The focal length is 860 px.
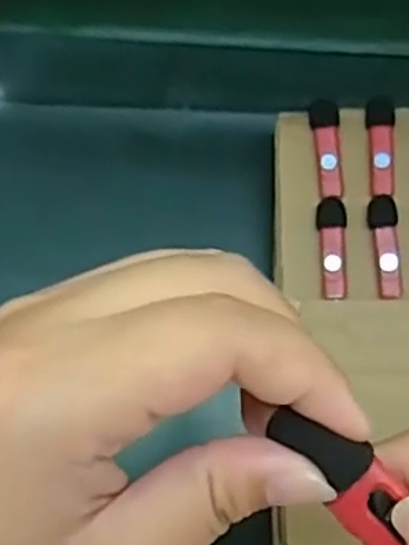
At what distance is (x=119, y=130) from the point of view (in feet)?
2.17

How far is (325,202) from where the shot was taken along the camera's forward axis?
56.3 cm

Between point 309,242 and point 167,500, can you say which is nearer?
point 167,500

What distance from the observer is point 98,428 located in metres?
0.16

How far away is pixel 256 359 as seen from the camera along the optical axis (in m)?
0.17

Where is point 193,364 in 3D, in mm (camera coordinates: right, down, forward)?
(-2, 17, 162)

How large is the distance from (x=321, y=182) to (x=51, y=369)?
42.7 centimetres

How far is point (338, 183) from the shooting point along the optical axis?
0.56 metres

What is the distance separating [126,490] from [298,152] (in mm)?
424

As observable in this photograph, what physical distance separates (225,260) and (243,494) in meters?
0.05

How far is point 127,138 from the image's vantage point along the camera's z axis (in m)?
0.66

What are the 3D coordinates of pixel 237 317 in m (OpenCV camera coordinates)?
(0.006, 0.009, 0.167)

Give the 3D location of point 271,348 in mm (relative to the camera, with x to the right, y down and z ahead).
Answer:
(13, 15, 167)

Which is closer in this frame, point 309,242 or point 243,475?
point 243,475

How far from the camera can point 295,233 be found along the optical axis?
57.1 centimetres

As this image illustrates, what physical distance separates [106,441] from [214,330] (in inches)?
1.15

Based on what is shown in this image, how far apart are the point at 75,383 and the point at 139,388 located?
12 mm

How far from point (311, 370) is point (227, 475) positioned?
2.9 centimetres

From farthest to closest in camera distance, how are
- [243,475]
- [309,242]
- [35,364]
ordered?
[309,242], [243,475], [35,364]

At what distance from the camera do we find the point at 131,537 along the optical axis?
173mm

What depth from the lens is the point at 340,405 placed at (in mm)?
178

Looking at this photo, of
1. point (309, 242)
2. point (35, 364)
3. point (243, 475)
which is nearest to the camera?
point (35, 364)
